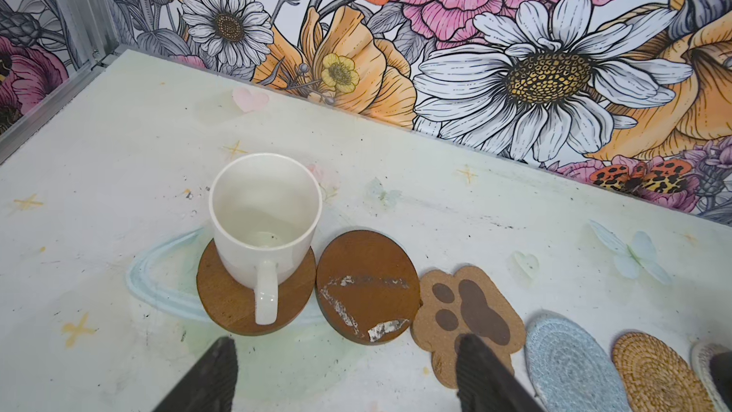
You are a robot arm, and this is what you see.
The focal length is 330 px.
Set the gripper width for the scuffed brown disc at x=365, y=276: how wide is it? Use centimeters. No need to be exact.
11 centimeters
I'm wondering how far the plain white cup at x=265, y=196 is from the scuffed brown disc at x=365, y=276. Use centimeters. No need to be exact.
13 centimeters
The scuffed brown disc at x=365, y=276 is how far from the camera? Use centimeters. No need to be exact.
33 centimeters
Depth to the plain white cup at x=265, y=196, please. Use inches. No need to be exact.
12 inches
